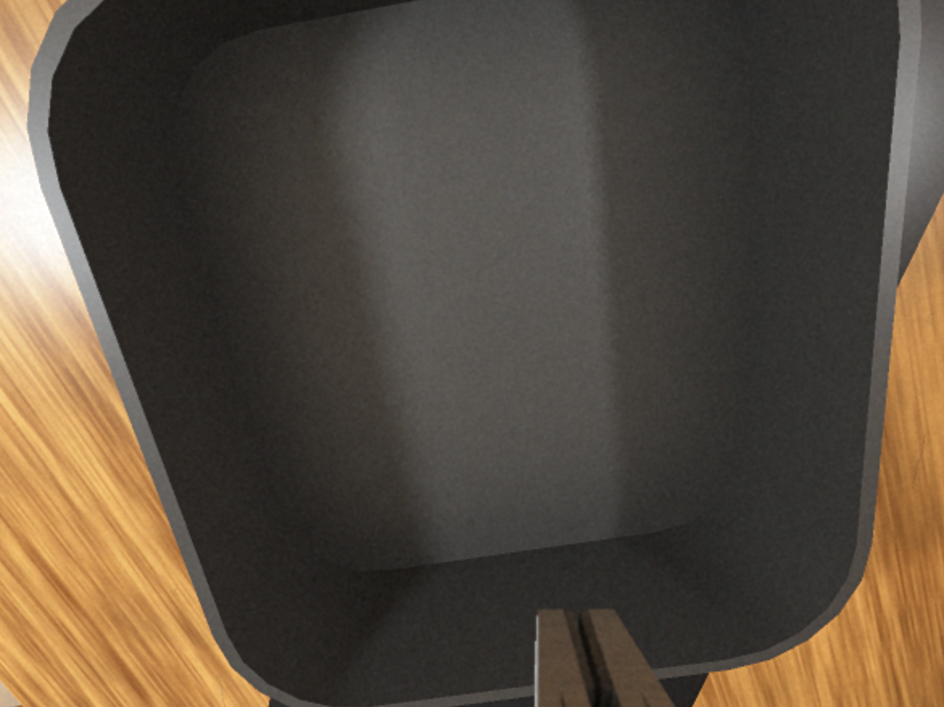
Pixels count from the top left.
Prompt: Determine whether the bin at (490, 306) is within 30 cm of the end-effector fingertips.
Response: yes

Prompt: Along the direction of approach, how far does the surface at (754, 324) lie ahead of the tips? In centimetres, please.
Response: approximately 17.6 cm

Prompt: is the gripper right of the surface at (749, 361)
Response: no

